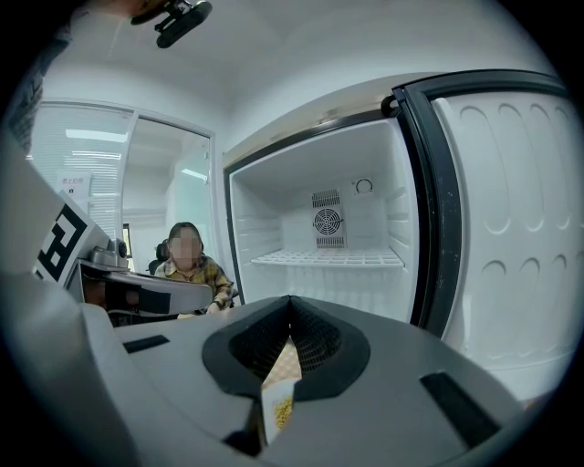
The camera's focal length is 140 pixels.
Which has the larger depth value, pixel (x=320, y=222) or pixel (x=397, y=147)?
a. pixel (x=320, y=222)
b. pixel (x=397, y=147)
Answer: a
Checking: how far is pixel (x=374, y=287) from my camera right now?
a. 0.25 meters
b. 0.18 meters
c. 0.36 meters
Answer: c
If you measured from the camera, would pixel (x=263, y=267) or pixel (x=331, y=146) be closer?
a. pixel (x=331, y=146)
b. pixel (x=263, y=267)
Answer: a
